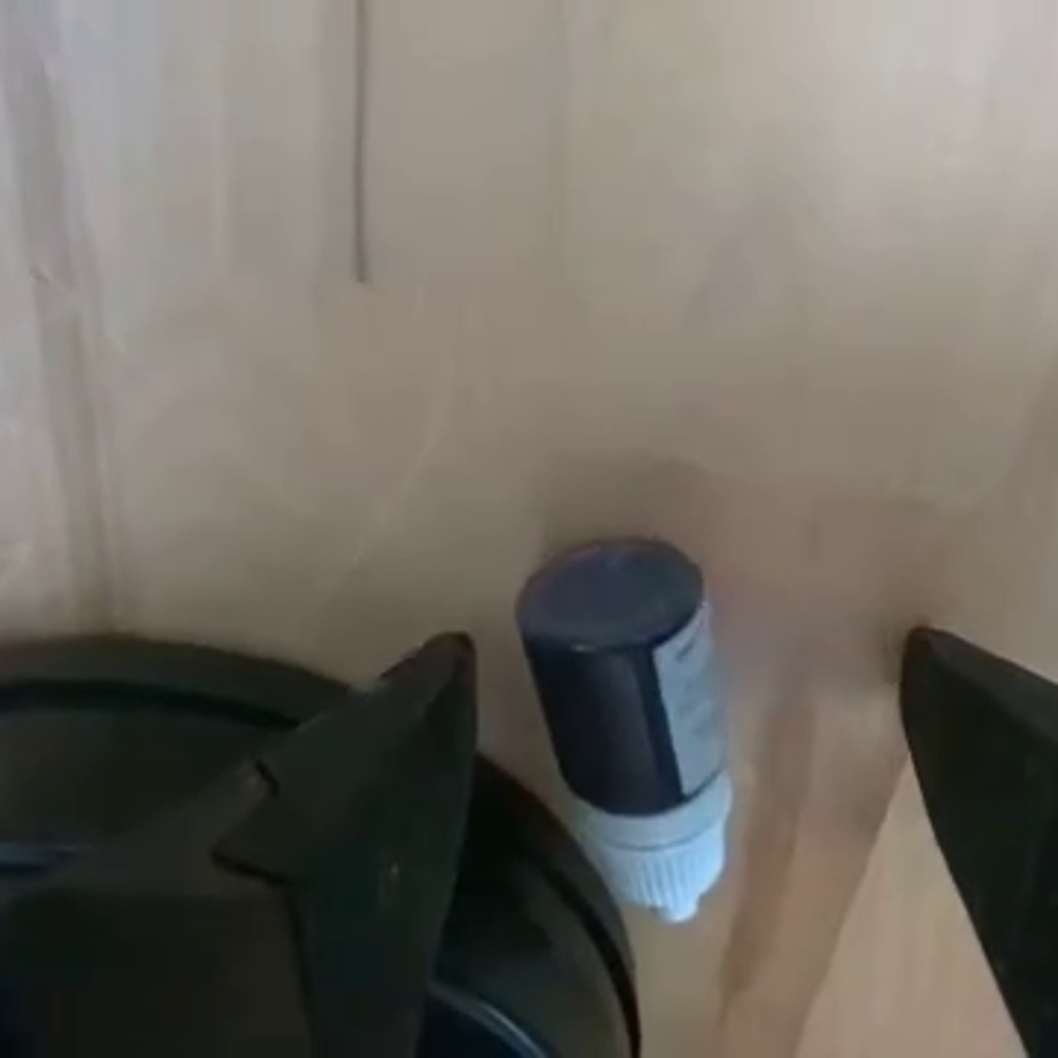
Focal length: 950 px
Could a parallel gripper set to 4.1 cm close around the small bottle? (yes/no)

Yes.

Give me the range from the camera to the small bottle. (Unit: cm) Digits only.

9.1

